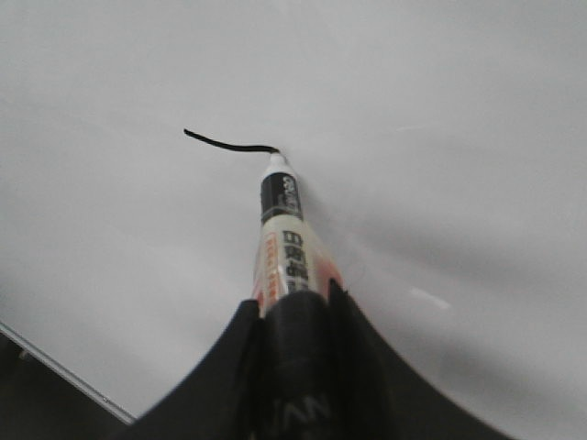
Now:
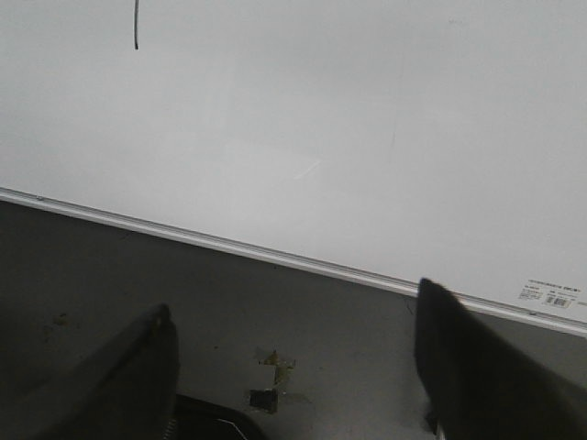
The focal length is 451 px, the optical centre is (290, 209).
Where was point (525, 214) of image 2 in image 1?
out of view
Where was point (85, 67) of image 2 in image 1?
[160, 314]
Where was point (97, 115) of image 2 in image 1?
[168, 359]
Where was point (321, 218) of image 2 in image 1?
out of view
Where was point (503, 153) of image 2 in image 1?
out of view
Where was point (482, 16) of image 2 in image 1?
out of view
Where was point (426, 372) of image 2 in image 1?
on the gripper
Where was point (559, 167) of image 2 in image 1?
out of view
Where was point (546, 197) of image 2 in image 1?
out of view
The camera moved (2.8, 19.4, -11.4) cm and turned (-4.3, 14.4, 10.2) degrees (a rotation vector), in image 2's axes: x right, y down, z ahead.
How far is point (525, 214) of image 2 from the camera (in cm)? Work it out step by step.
Same point in image 1: out of view, so can't triangulate
Depth by eye ≈ 38.6 cm
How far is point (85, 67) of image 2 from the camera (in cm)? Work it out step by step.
Same point in image 1: (160, 314)
Lens distortion: small
With the camera's turn undone = (160, 314) rotated by (4.3, -14.4, -10.2) degrees = (50, 322)
Parallax in y = 322 − 67 = 255 px
Pixels from centre = 322 − 209 = 113 px
Depth = (focal length × move down − pixels from centre × move ahead) / parallax = (451 × 19.4 − 113 × (-11.4)) / 255 = (8749.4 − (-1288.2)) / 255 = 10037.6 / 255 = 39.4 cm
